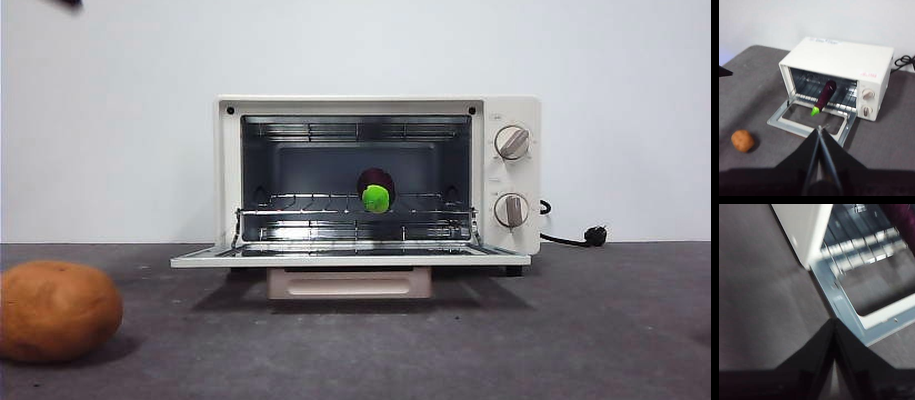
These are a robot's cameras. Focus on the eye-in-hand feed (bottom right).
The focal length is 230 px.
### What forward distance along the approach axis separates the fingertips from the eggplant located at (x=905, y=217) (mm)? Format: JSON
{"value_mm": 280}

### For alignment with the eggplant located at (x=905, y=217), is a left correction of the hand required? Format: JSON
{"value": false}

